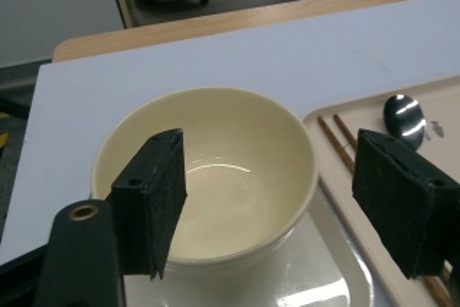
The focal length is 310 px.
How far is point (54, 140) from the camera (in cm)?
26.9
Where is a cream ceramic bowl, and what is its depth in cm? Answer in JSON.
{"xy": [248, 146], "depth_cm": 22.0}
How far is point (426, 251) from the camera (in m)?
0.070
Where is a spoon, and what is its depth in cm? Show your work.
Location: (403, 114)
Endpoints: (385, 105), (424, 130)
Apparent size = √((424 - 385)² + (130 - 105)²) = 46 px
Real size ≈ 3.6 cm
Depth = focal length · real size / apparent size = 310 · 3.6 / 46 = 24.3 cm
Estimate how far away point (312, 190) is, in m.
0.150
